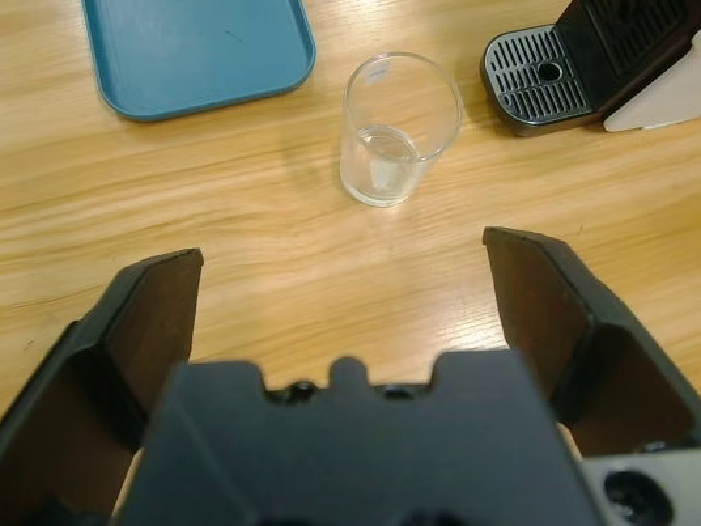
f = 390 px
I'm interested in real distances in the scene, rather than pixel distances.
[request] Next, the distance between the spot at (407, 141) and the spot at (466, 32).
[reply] About 0.123 metres apart.
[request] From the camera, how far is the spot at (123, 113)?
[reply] About 0.293 metres from the camera.
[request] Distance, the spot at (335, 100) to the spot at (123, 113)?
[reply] About 0.164 metres.
